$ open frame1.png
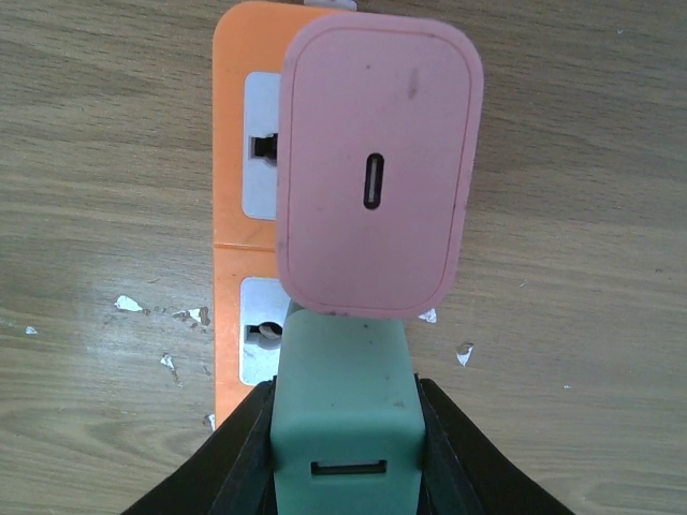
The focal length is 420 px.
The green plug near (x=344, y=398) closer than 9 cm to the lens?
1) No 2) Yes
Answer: 2) Yes
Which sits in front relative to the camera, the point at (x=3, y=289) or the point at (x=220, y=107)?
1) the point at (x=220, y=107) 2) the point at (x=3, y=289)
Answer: 1) the point at (x=220, y=107)
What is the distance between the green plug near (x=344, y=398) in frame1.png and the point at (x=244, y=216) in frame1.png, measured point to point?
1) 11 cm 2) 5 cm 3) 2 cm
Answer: 2) 5 cm
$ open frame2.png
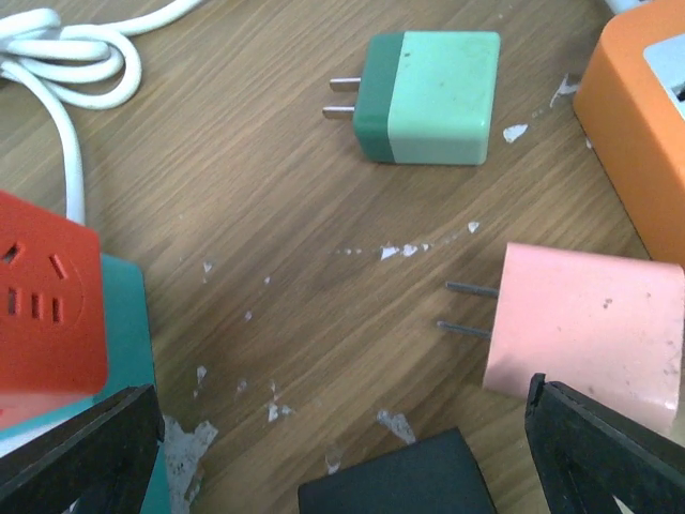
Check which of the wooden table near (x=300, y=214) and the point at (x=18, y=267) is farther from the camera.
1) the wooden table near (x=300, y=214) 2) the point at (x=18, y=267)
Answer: 1) the wooden table near (x=300, y=214)
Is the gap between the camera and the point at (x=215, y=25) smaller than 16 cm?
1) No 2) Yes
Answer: 1) No
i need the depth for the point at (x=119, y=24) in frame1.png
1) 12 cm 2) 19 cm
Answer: 1) 12 cm
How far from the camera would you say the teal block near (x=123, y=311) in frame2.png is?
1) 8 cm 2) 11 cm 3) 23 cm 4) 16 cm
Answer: 4) 16 cm
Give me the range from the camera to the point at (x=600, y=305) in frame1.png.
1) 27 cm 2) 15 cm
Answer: 2) 15 cm
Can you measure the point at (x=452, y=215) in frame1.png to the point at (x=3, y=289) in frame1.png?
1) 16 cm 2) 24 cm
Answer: 1) 16 cm
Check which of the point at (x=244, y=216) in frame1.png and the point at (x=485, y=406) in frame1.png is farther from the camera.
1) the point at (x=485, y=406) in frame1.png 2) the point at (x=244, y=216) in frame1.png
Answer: 1) the point at (x=485, y=406) in frame1.png
